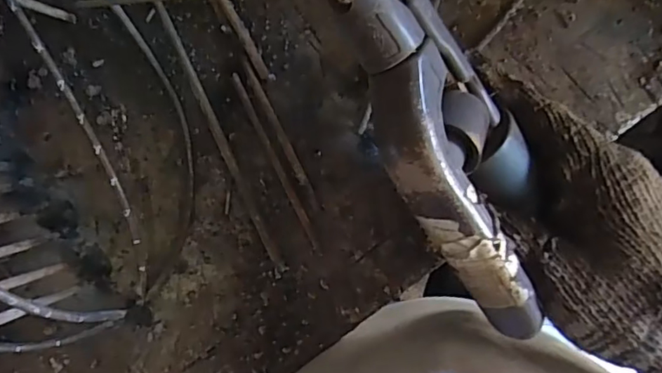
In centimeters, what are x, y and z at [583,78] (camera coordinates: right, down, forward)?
(14.2, -6.2, 30.8)

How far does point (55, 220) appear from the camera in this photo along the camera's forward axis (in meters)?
0.34

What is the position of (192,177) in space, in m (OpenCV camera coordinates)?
(-0.086, -0.006, 0.329)

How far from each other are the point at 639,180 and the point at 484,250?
0.08m

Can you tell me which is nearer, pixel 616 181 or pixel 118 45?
pixel 616 181

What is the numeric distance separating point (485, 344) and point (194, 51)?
0.23 meters

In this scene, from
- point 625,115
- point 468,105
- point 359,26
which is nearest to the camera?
point 359,26

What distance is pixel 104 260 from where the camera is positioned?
343mm

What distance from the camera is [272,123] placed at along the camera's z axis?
0.32 m

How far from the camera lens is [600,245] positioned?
9.13 inches

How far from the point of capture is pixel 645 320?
0.754 feet

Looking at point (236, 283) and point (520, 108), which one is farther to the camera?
point (236, 283)

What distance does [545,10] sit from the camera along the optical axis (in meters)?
0.30

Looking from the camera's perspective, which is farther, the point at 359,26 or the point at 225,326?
the point at 225,326

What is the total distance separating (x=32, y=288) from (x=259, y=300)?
15.1 cm

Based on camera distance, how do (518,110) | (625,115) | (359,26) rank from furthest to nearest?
(625,115), (518,110), (359,26)

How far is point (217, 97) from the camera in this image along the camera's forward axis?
0.33 metres

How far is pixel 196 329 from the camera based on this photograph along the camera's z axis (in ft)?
1.12

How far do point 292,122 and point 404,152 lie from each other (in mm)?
137

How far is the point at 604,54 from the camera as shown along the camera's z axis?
0.31 metres

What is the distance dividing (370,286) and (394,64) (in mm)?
172

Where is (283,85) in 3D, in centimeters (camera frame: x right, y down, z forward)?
(-2.9, -6.2, 32.2)

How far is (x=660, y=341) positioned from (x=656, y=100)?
0.453ft
